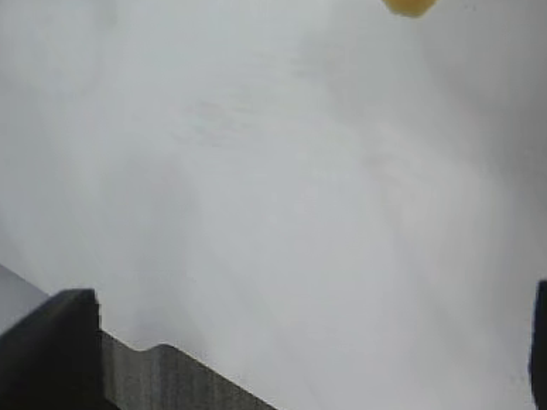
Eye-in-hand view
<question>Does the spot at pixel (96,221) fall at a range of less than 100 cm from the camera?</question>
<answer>yes</answer>
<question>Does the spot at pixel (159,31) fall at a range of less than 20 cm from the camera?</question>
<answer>no</answer>
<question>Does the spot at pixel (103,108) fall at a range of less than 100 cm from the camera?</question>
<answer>yes</answer>
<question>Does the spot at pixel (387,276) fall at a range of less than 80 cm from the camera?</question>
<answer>yes</answer>
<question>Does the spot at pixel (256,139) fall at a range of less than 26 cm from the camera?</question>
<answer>no</answer>
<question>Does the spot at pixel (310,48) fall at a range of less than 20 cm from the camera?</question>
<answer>no</answer>
